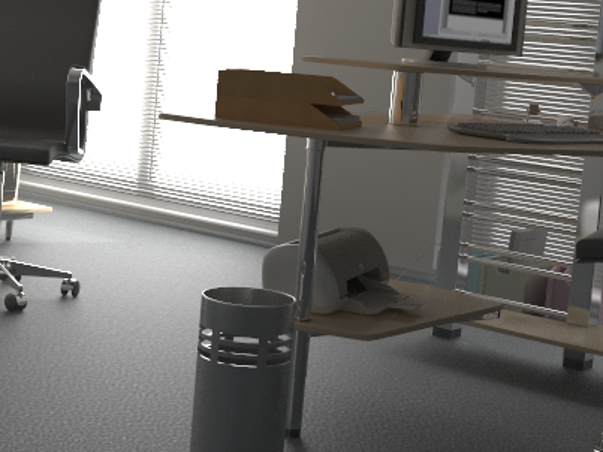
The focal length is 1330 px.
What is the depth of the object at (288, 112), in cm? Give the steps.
Opposite edges: (215, 117), (360, 118)
Actual span ~ 35.2 cm
Apparent span = sqrt((360 - 215)**2 + (118 - 117)**2) = 145 px
Distance from the camera = focal length * actual span / apparent span = 1330 * 35.2 / 145 = 322.9 cm
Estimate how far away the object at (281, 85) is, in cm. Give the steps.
Opposite edges: (217, 85), (358, 95)
Actual span ~ 34.5 cm
Apparent span = sqrt((358 - 217)**2 + (95 - 85)**2) = 141 px
Distance from the camera = focal length * actual span / apparent span = 1330 * 34.5 / 141 = 325.4 cm
